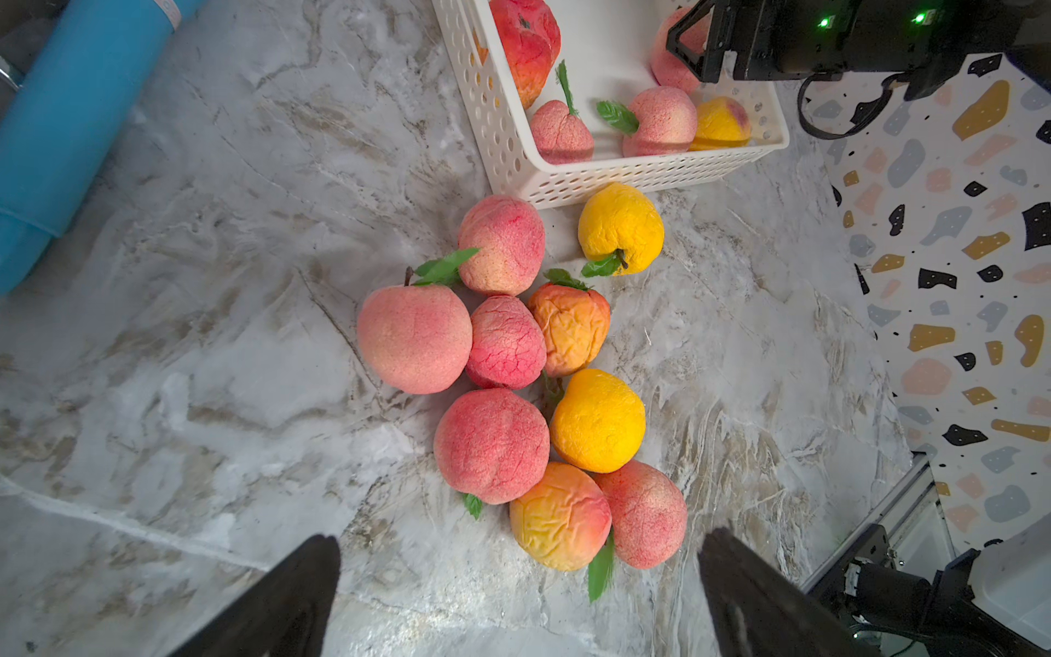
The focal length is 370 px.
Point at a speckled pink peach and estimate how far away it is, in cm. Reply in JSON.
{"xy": [501, 226], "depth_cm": 24.0}
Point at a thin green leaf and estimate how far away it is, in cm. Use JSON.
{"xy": [614, 113], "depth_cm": 36.8}
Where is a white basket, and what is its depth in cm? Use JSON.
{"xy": [607, 28], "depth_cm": 40.8}
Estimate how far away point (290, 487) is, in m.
0.224
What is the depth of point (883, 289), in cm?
61.4
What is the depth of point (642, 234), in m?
0.304
